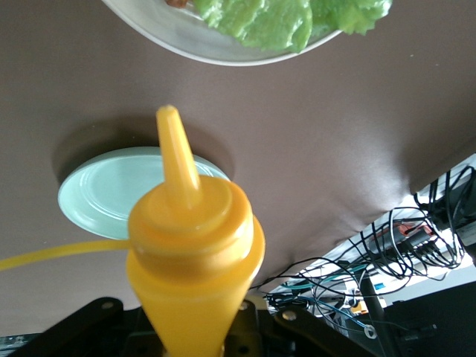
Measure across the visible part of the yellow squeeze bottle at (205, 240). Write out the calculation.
True size ~ 4.7 cm
Opposite edges: (128, 220), (263, 255)
Size in the image = sqrt((263 - 128)**2 + (255 - 220)**2) = 139 px
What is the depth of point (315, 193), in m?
0.43
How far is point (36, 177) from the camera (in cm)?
30.8
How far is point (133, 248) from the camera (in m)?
0.09
